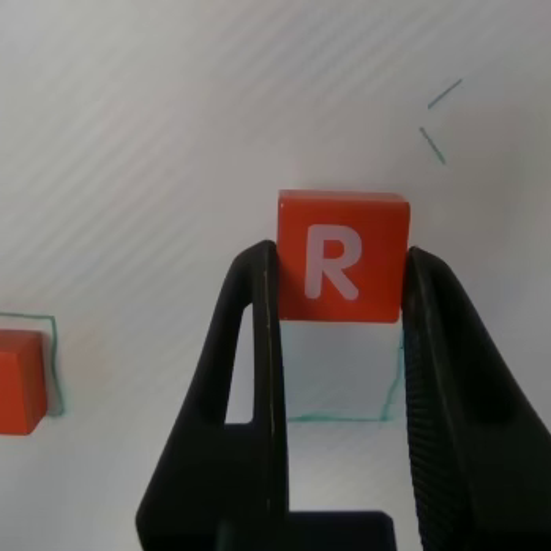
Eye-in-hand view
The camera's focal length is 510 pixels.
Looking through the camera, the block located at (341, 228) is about 11.7 cm away.
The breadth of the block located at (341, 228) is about 3.0 cm.
